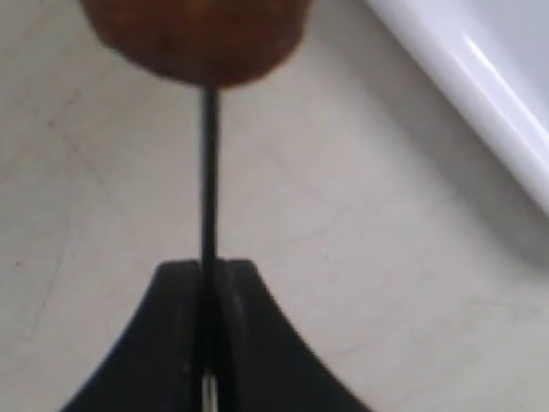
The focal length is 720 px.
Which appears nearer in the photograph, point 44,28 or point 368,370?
point 44,28

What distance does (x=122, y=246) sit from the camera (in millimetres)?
182

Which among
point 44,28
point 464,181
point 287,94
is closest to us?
point 44,28

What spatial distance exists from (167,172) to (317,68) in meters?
0.045

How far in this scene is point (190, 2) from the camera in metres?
0.085

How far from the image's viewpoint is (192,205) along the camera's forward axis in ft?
0.597

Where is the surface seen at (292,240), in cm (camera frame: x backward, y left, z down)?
(-19.3, -0.4, 0.9)

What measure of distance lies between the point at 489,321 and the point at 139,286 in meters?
0.100

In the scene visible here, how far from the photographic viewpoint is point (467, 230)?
204 mm

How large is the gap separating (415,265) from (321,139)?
47 millimetres

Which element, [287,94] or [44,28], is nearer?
[44,28]

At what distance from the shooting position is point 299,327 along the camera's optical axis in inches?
8.03

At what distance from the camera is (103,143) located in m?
0.170

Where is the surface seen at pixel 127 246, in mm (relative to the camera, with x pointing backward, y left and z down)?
(-182, 37, 10)

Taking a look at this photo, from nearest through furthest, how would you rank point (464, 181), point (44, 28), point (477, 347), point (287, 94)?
point (44, 28) → point (287, 94) → point (464, 181) → point (477, 347)

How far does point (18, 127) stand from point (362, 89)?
84 mm

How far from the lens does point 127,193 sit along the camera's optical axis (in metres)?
0.176

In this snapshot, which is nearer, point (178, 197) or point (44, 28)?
point (44, 28)

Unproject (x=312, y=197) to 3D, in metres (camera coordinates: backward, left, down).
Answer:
(-0.189, -0.010, -0.002)

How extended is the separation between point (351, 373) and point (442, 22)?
100 mm

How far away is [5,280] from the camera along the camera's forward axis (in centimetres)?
17.8

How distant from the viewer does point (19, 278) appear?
179mm

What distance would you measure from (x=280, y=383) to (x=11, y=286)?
117mm
